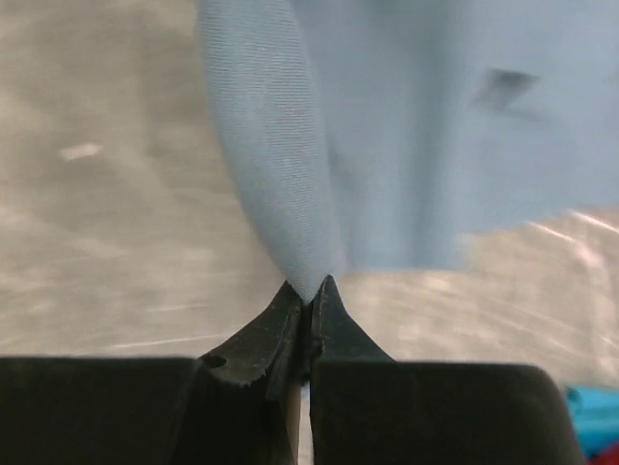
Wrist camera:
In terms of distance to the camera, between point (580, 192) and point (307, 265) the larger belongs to point (580, 192).
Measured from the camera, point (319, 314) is 4.1 in away.
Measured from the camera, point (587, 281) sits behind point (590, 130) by 2.2 in.
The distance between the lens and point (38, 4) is 7.3 in.
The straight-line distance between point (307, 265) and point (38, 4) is 6.6 in.
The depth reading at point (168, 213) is 9.1 in.
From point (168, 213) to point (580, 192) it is 11.2 in.
